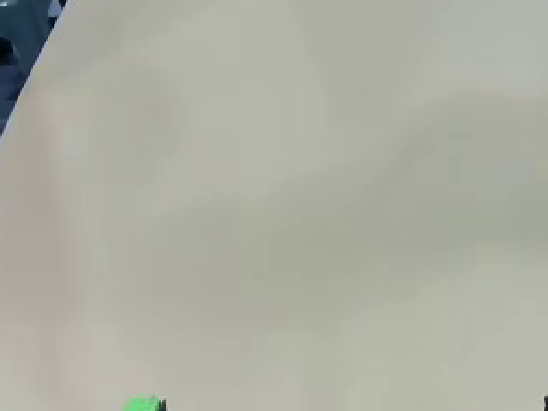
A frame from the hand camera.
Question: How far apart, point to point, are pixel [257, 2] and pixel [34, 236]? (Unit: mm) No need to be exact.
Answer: 309 millimetres

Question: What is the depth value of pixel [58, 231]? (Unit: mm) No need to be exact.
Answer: 482 millimetres

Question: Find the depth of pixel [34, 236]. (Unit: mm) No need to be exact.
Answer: 479 millimetres

